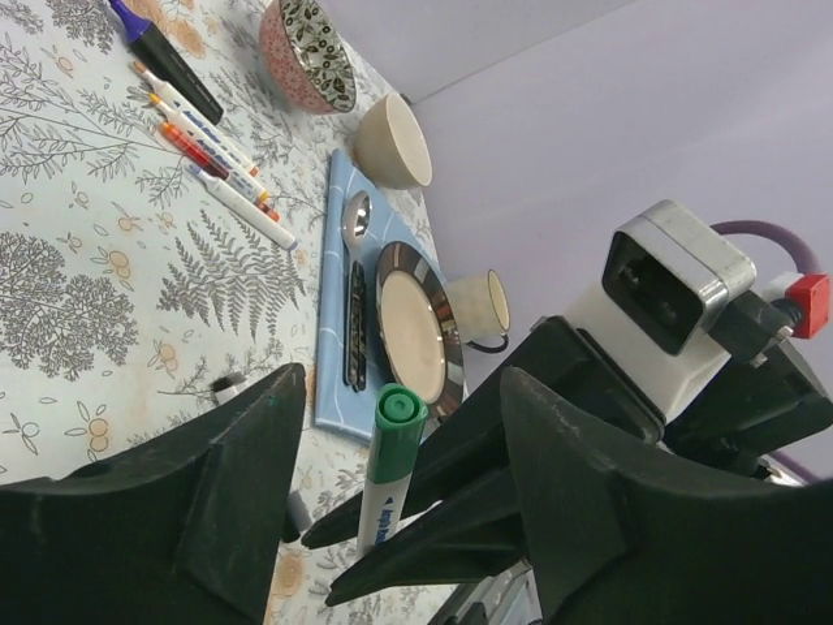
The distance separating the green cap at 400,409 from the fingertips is 1.4 in.
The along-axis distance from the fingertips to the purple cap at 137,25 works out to 10.9 in.
